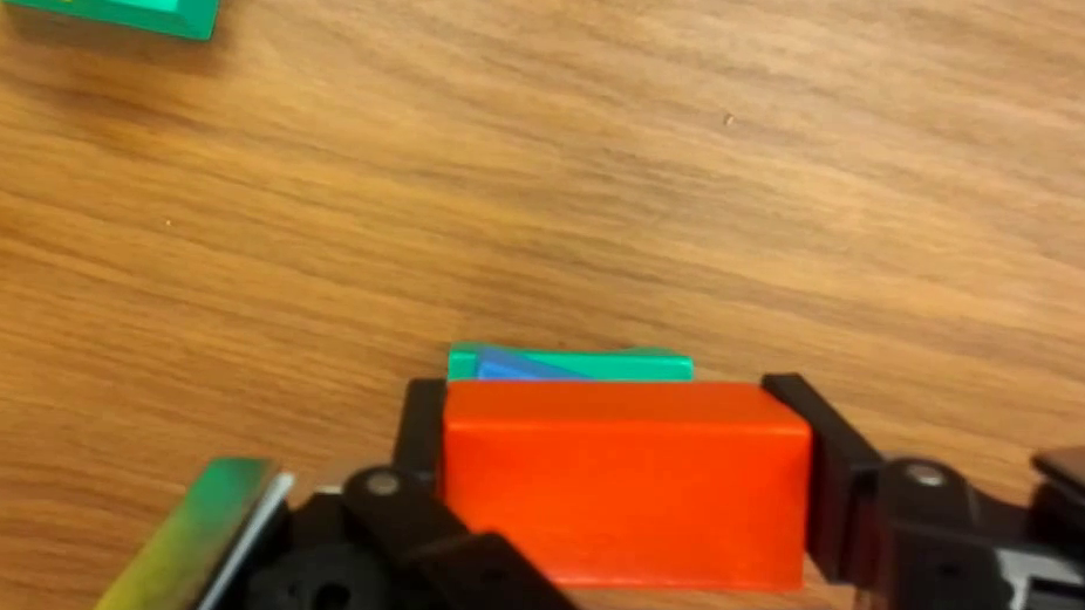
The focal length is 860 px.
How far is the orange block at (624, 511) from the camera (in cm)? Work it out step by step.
True size ≈ 3.6 cm
Opposite edges: (623, 588), (628, 382)
Size in pixels = √((628 − 623)² + (588 − 382)²) = 206 px
Depth = focal length × true size / size in pixels = 860 × 3.6 / 206 = 15.0 cm
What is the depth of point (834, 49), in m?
0.234
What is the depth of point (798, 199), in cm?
23.8
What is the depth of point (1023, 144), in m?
0.235
